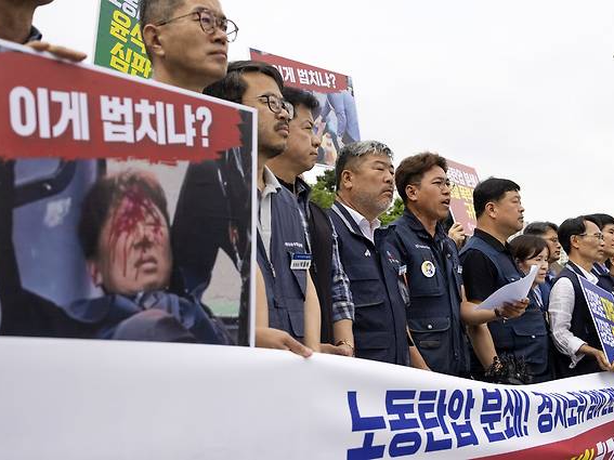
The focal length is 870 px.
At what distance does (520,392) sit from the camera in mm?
3507

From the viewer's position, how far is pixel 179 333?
6.45 ft

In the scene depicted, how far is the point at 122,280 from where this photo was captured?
1832 millimetres

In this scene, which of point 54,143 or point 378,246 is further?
point 378,246

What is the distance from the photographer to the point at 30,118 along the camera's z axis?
1.71 meters

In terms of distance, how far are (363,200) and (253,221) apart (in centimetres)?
207

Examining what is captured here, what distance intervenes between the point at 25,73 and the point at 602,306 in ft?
14.4

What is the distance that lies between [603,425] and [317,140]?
2.16 metres

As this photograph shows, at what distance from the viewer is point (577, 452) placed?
389 centimetres

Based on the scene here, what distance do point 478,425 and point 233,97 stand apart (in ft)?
4.95

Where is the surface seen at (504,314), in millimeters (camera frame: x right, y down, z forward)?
(1004, 430, 4411)

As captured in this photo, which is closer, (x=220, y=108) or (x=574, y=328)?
(x=220, y=108)

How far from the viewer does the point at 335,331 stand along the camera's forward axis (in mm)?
3564

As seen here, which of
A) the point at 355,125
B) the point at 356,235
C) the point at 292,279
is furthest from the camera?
the point at 355,125

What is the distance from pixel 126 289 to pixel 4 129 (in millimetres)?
412

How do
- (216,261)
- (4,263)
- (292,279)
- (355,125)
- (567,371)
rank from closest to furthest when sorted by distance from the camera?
(4,263) → (216,261) → (292,279) → (567,371) → (355,125)

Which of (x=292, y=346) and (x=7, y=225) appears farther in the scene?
(x=292, y=346)

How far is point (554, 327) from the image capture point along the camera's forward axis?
5.28 m

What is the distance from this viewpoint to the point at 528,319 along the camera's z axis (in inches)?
196

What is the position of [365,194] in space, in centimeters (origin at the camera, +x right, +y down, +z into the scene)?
(29, -17, 422)

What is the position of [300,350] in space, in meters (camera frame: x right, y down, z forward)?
(-0.02, 0.33, 2.39)

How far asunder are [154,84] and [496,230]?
3599mm

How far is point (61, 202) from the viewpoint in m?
1.73
